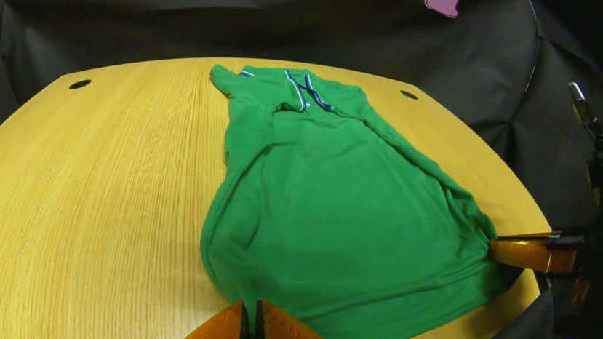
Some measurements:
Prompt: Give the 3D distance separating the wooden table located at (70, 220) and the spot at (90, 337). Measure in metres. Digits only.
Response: 0.124

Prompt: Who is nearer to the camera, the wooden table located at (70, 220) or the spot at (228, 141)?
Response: wooden table located at (70, 220)

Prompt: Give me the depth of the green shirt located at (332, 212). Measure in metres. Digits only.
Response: 0.204

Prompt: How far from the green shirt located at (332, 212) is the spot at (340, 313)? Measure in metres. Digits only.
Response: 0.098

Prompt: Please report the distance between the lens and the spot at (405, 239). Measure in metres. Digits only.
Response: 0.204

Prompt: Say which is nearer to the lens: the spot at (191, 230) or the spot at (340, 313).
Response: spot at (340, 313)

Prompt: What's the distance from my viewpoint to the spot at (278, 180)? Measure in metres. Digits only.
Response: 0.222

